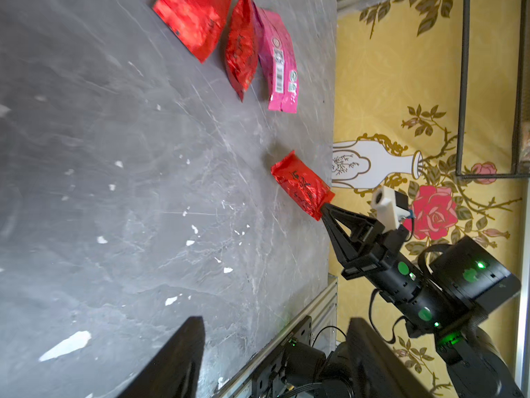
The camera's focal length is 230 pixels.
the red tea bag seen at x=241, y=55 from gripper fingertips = 0.249 metres
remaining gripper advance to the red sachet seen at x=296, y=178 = 0.241 metres
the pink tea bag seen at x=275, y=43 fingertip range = 0.319 metres
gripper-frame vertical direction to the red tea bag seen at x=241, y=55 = up
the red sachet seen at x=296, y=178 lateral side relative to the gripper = right
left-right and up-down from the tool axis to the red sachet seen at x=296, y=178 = 0.036 metres right, 0.033 metres down
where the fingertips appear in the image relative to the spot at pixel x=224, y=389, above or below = above
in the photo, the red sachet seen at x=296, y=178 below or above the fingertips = above
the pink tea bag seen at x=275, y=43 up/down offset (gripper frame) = 0.123 metres up
